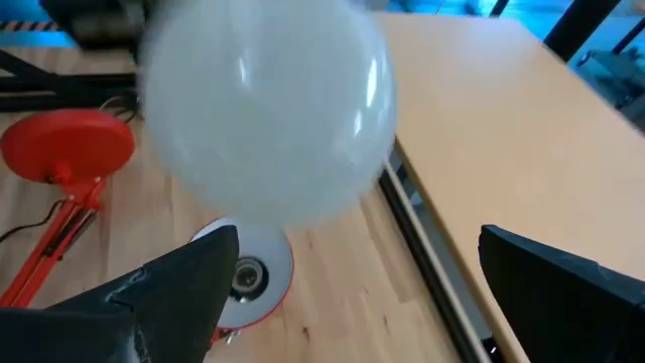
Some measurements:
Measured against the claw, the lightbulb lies left.
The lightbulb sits 122 millimetres from the camera.
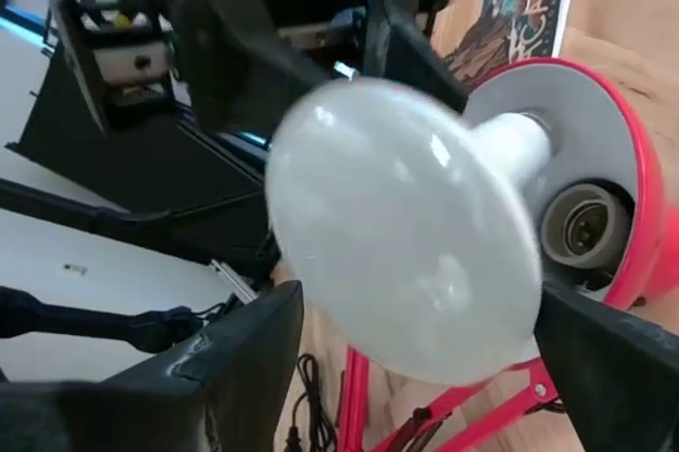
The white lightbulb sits 95 millimetres from the camera.
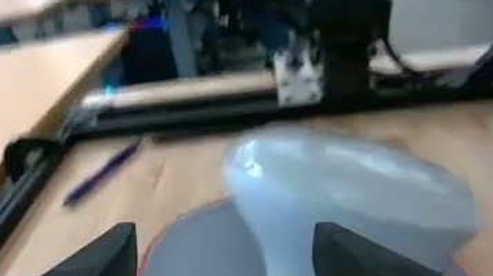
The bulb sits 125 millimetres from the camera.
